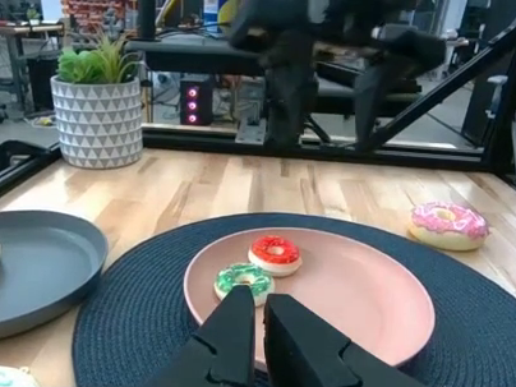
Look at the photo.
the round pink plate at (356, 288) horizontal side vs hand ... right
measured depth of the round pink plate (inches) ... 14.8
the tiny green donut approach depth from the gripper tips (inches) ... 9.2
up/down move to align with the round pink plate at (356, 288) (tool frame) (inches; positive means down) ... 4.7
